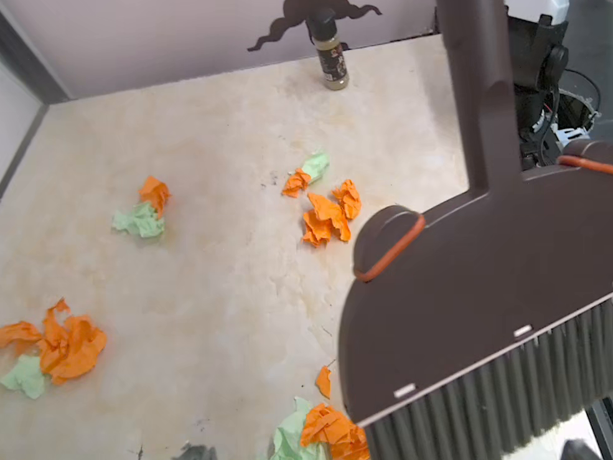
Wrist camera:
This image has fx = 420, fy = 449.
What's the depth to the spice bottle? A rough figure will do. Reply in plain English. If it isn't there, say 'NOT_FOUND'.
That's 619 millimeters.
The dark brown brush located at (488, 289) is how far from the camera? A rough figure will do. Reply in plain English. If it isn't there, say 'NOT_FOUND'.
It's 148 millimeters away.
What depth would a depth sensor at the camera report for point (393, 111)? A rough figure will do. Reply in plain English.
607 millimeters or so.
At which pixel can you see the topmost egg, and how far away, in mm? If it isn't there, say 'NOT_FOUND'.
NOT_FOUND
